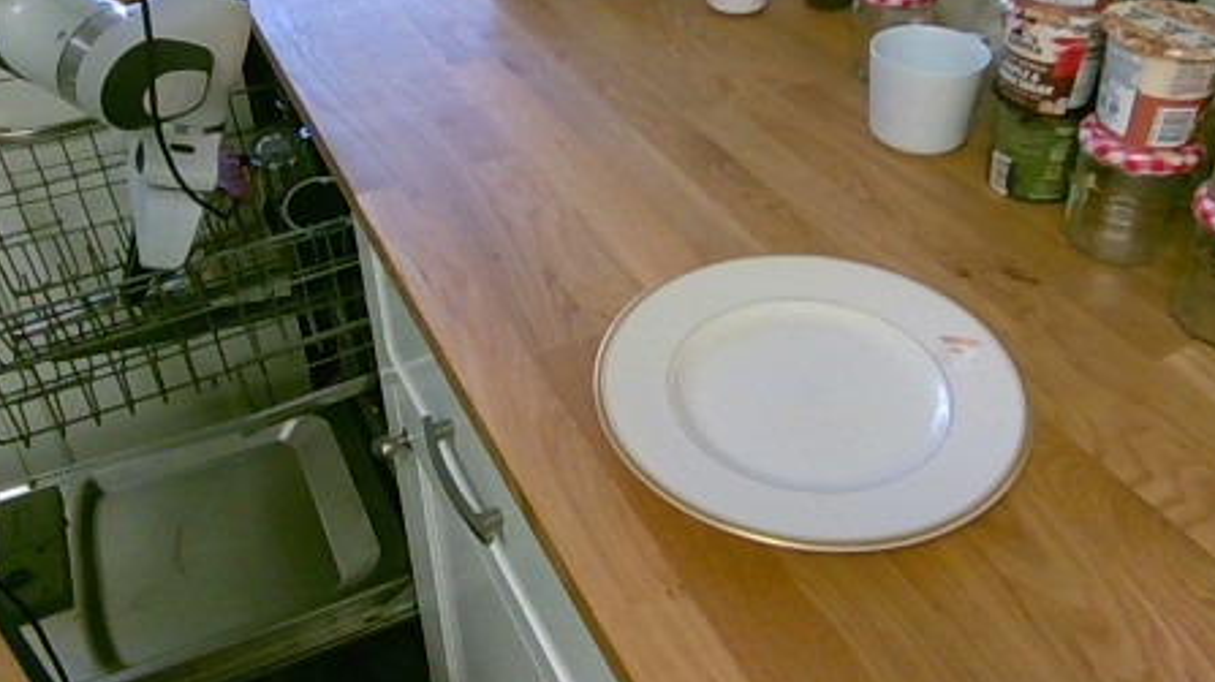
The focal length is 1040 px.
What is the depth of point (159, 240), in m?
0.944
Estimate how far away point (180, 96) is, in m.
0.897
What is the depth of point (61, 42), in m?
0.848
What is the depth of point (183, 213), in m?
0.946
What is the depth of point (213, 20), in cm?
92.1
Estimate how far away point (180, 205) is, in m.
0.944
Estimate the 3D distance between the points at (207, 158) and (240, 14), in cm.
13.6
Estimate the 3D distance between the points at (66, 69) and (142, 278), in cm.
27.3
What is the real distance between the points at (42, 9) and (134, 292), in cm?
31.8
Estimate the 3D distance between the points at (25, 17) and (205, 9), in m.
0.137
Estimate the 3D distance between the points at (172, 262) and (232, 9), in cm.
23.8
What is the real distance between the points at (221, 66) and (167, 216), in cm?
14.4
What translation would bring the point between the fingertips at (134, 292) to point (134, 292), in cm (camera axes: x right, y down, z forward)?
0.6, -0.1, -1.1
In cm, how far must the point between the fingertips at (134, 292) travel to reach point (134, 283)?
2.2
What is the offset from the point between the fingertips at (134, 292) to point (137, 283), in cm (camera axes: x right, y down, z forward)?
1.1, -1.0, -1.7
